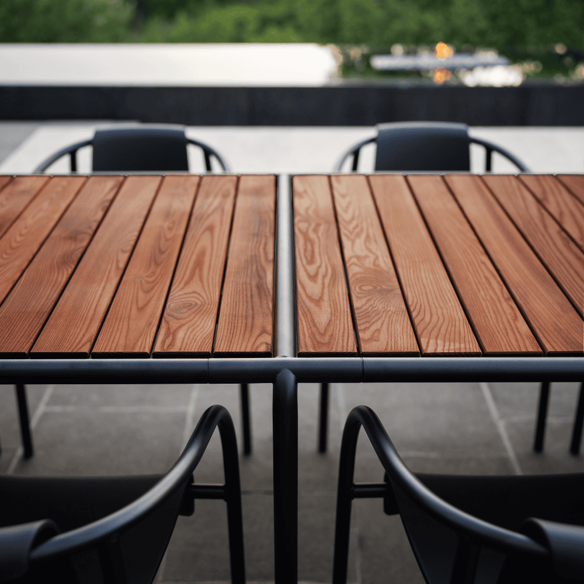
**For my lab report, what is the width of the wooden plank at (198, 274)?**
About 0.09 m.

**How far do you reckon the wooden plank at (198, 274) is from the chair leg at (24, 420)?**
About 0.71 m.

**What gripper opening do I need for the chair leg at (24, 420)?**
About 0.02 m.

**How far off is the curved chair frame at (89, 143) from whoever took this picture?**
About 2.58 m.

**Camera-to-black chair at (136, 150) range?**
About 2.57 m.

